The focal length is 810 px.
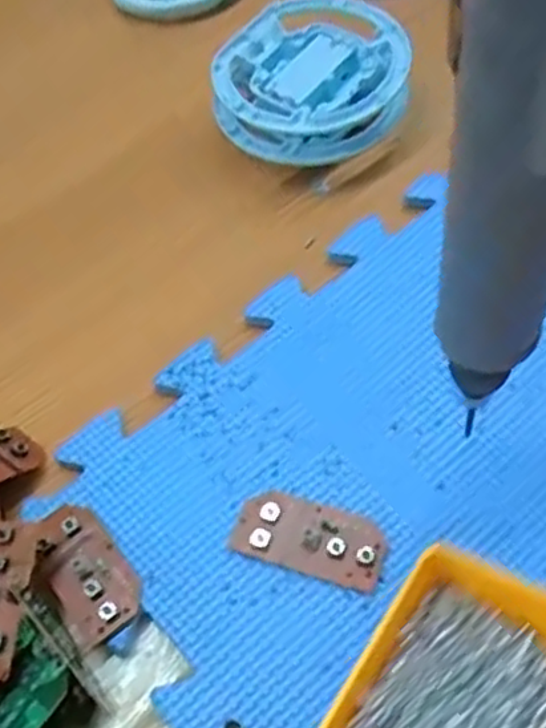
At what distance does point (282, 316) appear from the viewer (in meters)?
0.392

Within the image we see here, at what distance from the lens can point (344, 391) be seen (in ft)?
1.184

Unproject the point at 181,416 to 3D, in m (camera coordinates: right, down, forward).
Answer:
(-0.041, 0.024, 0.367)

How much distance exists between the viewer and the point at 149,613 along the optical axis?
1.034ft

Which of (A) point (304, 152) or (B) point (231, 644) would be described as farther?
(A) point (304, 152)

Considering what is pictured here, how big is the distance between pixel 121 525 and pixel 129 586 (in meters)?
0.028

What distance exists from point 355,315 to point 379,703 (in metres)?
0.191

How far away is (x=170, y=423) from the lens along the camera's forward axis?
1.201 ft

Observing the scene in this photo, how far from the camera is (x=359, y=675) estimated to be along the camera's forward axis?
237 mm

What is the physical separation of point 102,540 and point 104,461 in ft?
0.127

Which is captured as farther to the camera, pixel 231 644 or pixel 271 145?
pixel 271 145

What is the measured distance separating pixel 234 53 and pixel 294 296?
0.500ft

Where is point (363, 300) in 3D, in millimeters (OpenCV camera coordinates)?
(43, -29, 381)

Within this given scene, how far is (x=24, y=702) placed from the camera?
11.46 inches

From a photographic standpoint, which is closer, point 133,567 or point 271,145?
point 133,567

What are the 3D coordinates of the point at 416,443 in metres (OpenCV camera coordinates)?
(0.062, 0.034, 0.344)

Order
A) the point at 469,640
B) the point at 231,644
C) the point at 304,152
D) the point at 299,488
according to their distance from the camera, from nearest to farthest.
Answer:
the point at 469,640, the point at 231,644, the point at 299,488, the point at 304,152

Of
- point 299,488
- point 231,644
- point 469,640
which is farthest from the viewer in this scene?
point 299,488

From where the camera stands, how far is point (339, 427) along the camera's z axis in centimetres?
35.2

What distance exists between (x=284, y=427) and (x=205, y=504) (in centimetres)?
4.9

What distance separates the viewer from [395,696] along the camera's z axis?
235 millimetres

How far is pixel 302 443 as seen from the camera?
35.0 cm

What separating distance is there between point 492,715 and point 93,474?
0.195 meters
